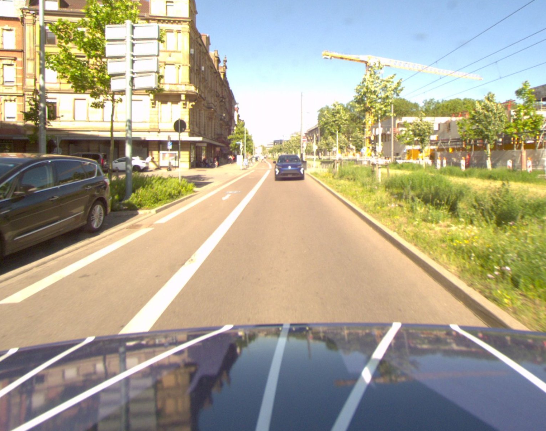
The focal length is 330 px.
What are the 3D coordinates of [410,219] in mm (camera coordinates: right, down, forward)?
(3361, 68, 7911)

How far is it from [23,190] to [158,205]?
16.9 feet

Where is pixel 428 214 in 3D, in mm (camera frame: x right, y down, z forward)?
(3934, -47, 8162)

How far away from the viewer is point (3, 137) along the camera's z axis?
3171 centimetres

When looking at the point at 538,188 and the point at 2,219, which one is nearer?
the point at 2,219

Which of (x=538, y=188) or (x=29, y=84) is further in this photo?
(x=29, y=84)

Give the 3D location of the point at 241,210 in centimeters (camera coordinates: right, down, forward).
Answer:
(-96, -21, 1040)

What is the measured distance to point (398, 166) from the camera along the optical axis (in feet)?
111

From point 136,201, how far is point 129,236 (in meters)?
2.62

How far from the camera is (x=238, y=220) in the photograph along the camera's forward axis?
886 centimetres

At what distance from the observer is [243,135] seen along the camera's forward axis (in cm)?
5478

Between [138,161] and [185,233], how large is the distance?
2636 centimetres

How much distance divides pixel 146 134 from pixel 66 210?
1235 inches

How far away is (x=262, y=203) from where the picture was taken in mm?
11568

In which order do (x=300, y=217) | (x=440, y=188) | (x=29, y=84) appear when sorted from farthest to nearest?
(x=29, y=84) → (x=440, y=188) → (x=300, y=217)

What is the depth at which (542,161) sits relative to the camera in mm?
28341

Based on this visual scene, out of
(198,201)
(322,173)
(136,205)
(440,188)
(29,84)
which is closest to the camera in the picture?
(136,205)

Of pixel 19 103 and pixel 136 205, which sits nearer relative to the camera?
pixel 136 205

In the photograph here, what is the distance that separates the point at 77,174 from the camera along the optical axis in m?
6.70

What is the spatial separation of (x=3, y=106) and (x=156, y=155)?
15652 mm

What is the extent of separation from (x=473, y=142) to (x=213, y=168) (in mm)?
35108

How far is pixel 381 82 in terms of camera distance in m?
12.0

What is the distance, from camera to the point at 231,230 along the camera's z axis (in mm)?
7753
